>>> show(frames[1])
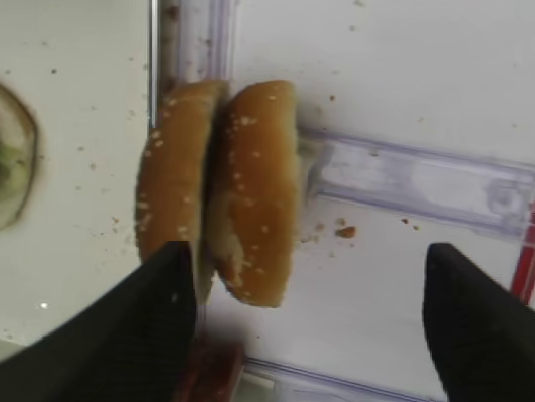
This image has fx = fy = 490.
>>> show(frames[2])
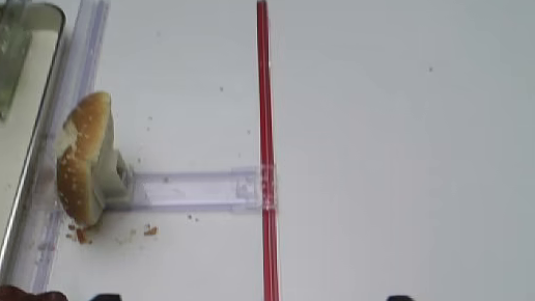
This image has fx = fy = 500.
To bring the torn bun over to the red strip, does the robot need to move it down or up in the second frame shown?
down

